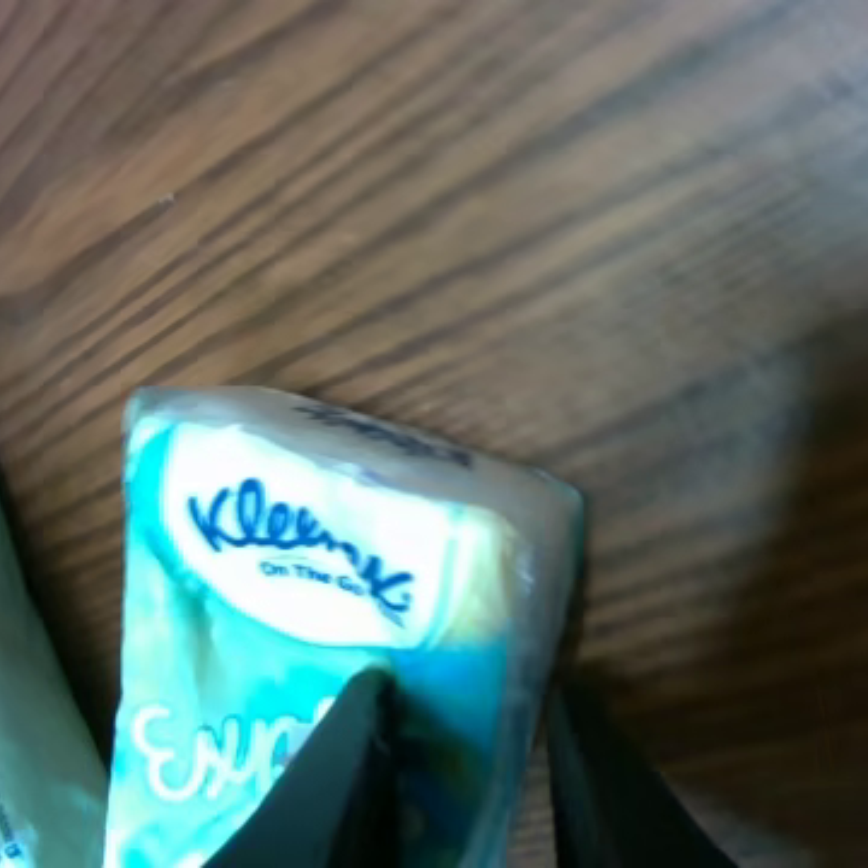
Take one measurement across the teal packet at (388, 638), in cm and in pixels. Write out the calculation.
Actual span ≈ 5.4 cm
Edges: (124, 624), (555, 647)
Span in pixels = √((555 − 124)² + (647 − 624)²) = 432 px
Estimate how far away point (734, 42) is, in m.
0.086
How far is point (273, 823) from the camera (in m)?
0.061
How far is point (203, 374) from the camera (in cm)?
12.1
